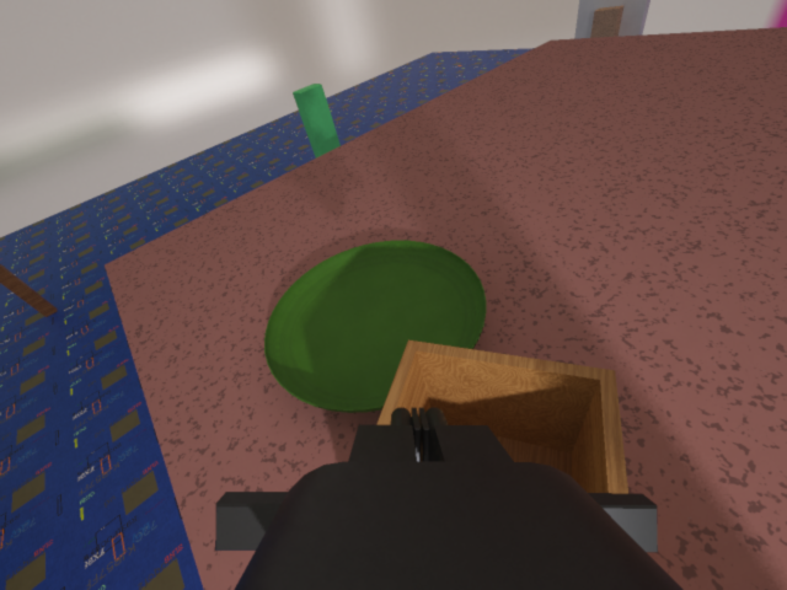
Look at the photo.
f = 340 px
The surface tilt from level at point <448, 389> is 90°.
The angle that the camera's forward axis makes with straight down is 48°.
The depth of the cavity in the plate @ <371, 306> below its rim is 0.024 m.
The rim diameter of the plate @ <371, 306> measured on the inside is 0.276 m.
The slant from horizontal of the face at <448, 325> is 0°.
